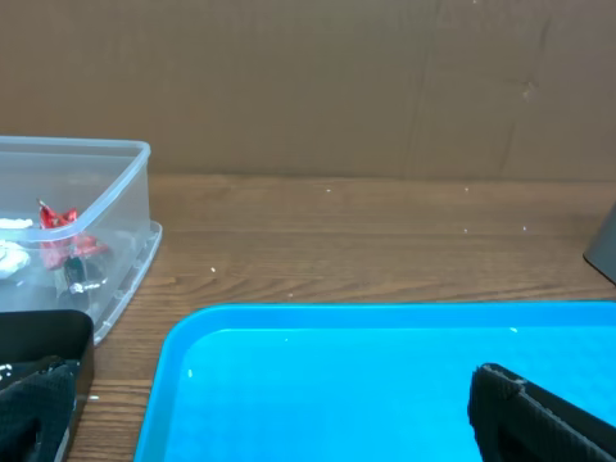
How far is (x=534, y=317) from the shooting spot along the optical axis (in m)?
0.366

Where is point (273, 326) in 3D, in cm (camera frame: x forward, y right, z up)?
(33.8, -2.8, -7.8)

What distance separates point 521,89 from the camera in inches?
22.90

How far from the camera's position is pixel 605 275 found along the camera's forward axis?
0.444 metres

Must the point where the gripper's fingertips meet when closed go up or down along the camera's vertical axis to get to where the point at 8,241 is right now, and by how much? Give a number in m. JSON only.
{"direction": "up", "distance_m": 0.027}

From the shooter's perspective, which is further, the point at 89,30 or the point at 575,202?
the point at 575,202

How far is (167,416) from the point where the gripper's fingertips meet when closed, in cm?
20.0

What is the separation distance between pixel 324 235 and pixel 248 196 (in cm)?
13.2

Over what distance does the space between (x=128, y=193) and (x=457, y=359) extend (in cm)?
29.4

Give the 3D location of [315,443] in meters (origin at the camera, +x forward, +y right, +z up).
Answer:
(0.256, 0.004, -0.130)

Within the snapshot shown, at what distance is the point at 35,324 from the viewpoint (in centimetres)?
27.3

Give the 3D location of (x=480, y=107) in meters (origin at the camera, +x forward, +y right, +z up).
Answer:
(0.589, 0.234, 0.169)

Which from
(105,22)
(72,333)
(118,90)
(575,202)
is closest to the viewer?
(72,333)

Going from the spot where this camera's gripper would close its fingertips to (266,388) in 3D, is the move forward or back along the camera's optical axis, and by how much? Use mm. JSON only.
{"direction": "forward", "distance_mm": 192}

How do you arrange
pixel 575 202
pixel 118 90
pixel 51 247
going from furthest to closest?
pixel 575 202 > pixel 118 90 > pixel 51 247

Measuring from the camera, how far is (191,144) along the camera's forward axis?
58.7 centimetres

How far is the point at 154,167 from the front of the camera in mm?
600

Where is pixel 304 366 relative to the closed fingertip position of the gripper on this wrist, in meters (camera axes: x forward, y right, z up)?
(0.212, 0.006, -0.066)

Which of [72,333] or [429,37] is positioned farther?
[429,37]

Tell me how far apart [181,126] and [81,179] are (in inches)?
7.58

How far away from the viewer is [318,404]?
0.918 ft

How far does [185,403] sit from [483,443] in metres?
0.224

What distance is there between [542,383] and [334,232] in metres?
0.245

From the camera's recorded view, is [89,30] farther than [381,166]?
No

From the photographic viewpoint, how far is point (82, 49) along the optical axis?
1.685 ft

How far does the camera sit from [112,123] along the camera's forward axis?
56.3 cm

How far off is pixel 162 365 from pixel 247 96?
39.4cm
